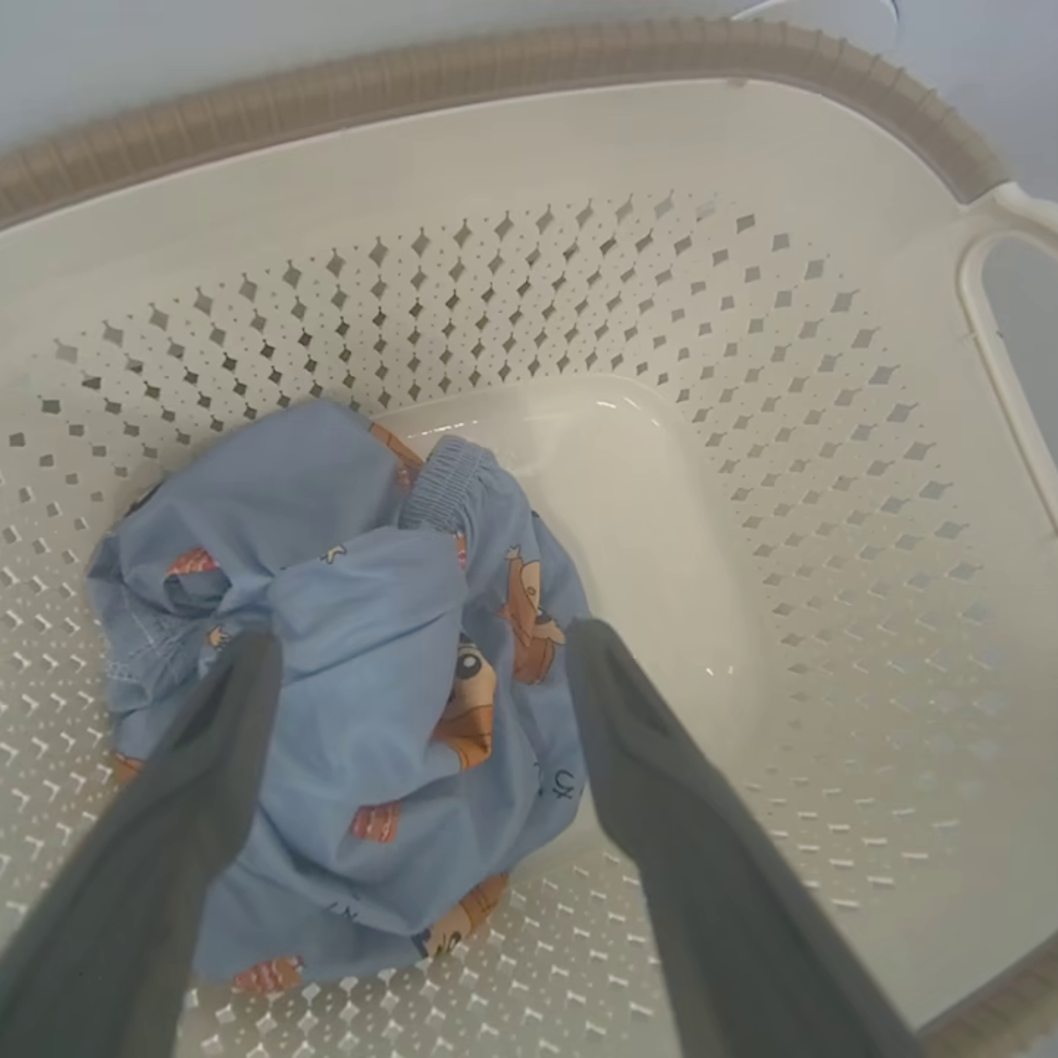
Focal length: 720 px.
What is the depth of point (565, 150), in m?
0.182
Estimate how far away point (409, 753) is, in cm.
18.4
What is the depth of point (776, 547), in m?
0.269
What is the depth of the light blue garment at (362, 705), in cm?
23.2
